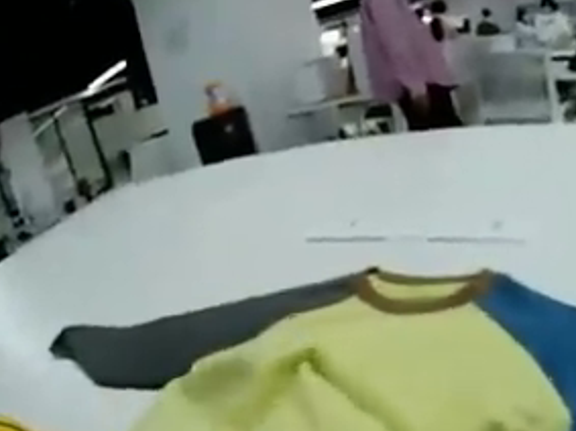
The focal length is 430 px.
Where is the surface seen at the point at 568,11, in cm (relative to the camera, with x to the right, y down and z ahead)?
(349.4, -295.6, 443.2)

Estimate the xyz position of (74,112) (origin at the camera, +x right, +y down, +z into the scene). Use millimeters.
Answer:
(-2870, -1435, 5149)

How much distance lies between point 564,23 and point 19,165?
7.087 meters

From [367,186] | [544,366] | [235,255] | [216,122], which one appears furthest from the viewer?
[216,122]

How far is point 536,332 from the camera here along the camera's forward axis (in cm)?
26.7

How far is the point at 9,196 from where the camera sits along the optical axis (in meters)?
4.579

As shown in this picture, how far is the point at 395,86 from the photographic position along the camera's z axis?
1810 millimetres

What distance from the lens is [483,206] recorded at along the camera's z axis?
51.6 cm

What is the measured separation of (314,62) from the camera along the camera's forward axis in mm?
2661

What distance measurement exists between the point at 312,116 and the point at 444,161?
96.92 inches

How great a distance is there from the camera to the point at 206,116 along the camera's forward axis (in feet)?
9.544

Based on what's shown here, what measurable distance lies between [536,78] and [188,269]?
78.49 inches

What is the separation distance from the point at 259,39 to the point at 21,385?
2981mm

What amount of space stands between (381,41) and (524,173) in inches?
54.26

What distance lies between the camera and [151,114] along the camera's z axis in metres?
3.647

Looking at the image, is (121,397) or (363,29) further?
(363,29)

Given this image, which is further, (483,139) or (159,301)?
(483,139)

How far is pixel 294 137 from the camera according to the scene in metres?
3.138

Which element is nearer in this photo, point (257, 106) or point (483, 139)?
point (483, 139)

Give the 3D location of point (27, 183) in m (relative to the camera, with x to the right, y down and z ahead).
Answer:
(-3.306, -0.525, 4.739)

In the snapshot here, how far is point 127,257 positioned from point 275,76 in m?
2.567

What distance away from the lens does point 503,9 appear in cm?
502.7

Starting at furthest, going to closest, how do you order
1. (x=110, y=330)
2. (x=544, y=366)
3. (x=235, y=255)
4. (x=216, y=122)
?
(x=216, y=122), (x=235, y=255), (x=110, y=330), (x=544, y=366)
